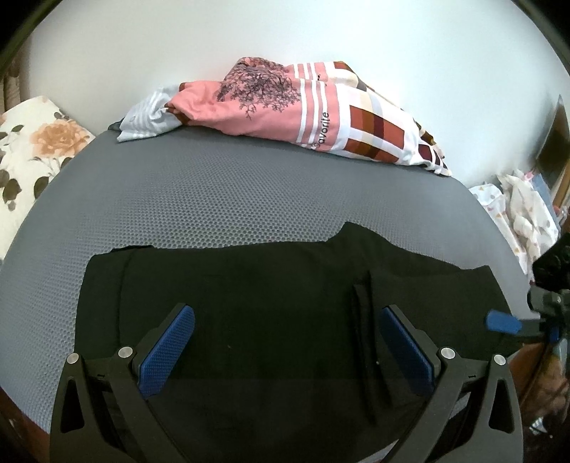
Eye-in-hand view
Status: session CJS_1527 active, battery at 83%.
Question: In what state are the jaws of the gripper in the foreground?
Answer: Open.

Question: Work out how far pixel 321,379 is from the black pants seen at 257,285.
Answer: Around 3.5 inches

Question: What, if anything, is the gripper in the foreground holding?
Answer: Nothing visibly held.

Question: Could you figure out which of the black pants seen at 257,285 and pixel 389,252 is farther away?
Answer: Pixel 389,252

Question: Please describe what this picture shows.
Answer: A black garment lies on a grey padded surface resembling a bed, with patterned pillows or fabrics around it, a black gripper with blue pads in the foreground, and part of another gripper at the right.

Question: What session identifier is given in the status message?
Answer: The session identifier is CJS_1527.

